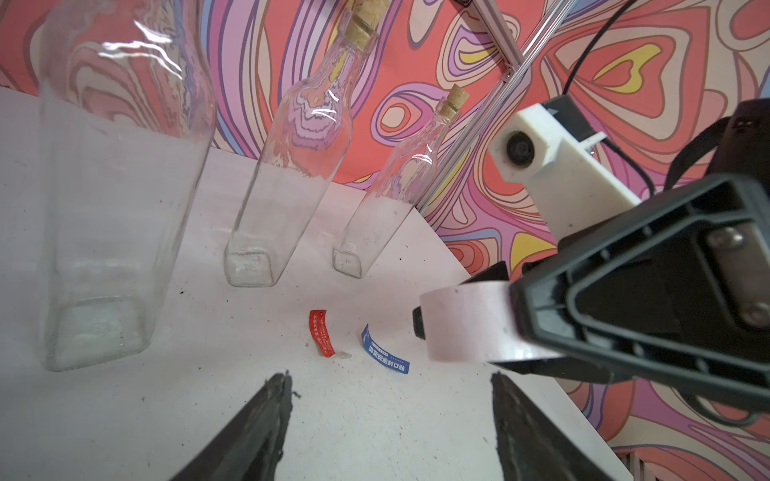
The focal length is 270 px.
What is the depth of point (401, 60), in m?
0.57
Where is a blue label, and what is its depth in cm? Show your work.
Pixel: (378, 353)
Edge pixels: (362, 333), (405, 373)
Size in pixels = √((405 − 362)² + (373 − 333)²) = 59 px
Actual size ≈ 6.9 cm
Depth = focal length × actual size / size in pixels = 270 × 6.9 / 59 = 31.6 cm
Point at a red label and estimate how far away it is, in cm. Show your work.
Pixel: (319, 333)
Edge pixels: (315, 310), (326, 357)
Size in pixels = √((326 − 315)² + (357 − 310)²) = 48 px
Actual size ≈ 5.1 cm
Depth = focal length × actual size / size in pixels = 270 × 5.1 / 48 = 28.7 cm
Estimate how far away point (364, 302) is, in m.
0.39
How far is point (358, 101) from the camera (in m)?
0.58
